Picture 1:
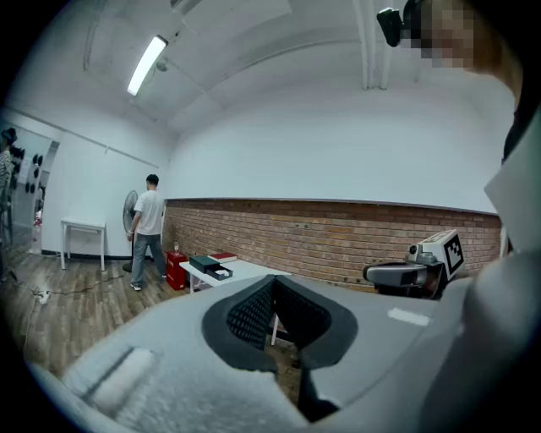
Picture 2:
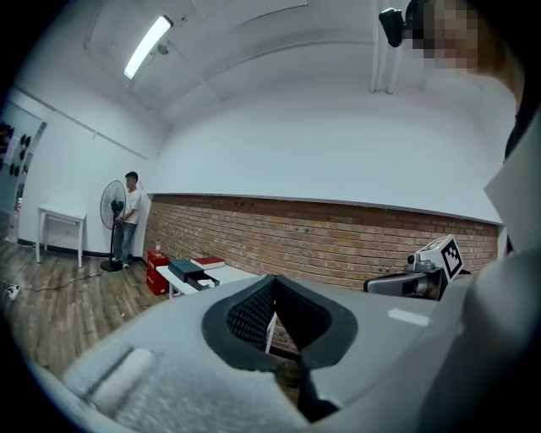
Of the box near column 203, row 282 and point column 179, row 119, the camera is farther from point column 179, row 119.
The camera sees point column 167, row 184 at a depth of 1.65 meters.
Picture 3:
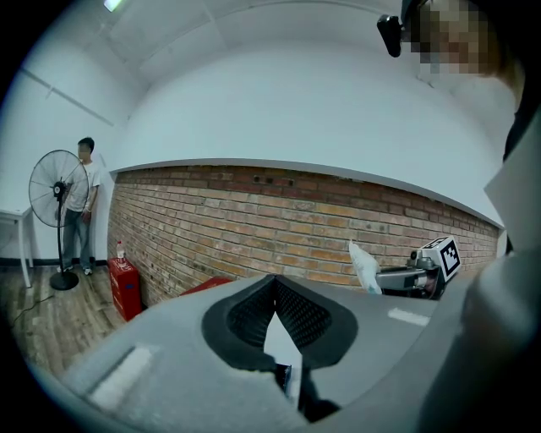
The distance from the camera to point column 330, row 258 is 0.59 meters.
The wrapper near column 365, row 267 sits 0.19 meters from the camera.
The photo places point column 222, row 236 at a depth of 0.70 meters.
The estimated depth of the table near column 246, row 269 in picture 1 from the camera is 1.09 meters.
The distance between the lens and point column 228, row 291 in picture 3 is 0.07 meters.
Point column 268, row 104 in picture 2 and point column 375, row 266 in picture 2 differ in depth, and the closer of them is point column 375, row 266 in picture 2.
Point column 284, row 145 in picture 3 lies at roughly 0.55 meters from the camera.
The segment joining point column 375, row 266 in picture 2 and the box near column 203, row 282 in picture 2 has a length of 1.16 meters.
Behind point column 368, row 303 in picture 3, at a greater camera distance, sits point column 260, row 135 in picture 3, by 0.53 meters.
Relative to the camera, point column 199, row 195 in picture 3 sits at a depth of 0.76 meters.
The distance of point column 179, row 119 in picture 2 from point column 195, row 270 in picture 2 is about 3.13 meters.
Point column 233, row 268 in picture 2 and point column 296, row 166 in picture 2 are 1.06 meters apart.
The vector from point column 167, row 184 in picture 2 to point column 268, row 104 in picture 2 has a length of 1.87 meters.
